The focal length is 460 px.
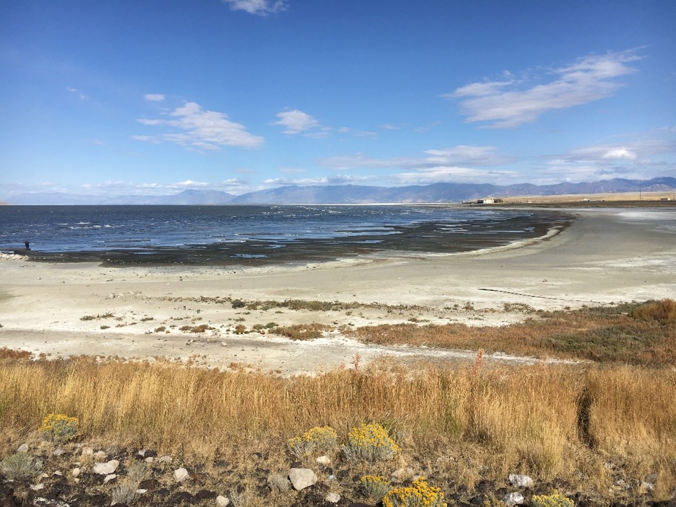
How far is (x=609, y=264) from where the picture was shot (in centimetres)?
3675

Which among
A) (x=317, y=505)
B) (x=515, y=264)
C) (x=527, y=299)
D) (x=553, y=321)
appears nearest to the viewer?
(x=317, y=505)

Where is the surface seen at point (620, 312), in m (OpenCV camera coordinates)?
(12.62, 2.65, 20.55)

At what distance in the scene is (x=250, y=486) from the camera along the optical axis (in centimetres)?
566

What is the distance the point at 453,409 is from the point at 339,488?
8.59ft

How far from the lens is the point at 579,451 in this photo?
259 inches

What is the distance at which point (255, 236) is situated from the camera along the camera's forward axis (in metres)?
70.1

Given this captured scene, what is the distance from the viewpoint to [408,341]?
16.6 meters

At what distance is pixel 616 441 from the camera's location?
6.68m

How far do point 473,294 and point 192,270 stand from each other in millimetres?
22218

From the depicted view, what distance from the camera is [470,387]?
28.2 feet

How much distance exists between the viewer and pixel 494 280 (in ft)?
101

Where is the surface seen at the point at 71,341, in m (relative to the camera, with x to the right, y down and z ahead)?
(-10.14, 3.33, 17.50)

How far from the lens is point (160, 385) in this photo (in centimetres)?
884

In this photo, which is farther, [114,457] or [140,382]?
[140,382]

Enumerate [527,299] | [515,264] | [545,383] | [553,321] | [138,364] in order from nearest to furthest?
1. [545,383]
2. [138,364]
3. [553,321]
4. [527,299]
5. [515,264]

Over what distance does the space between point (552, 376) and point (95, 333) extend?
1691 cm

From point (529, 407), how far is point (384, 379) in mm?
2757

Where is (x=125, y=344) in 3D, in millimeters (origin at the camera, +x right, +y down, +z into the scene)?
(-7845, 3350, 17000)

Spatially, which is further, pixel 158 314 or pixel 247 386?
pixel 158 314

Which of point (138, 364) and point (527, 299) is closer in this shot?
point (138, 364)

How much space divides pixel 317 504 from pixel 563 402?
192 inches

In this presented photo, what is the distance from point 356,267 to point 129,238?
4547 centimetres
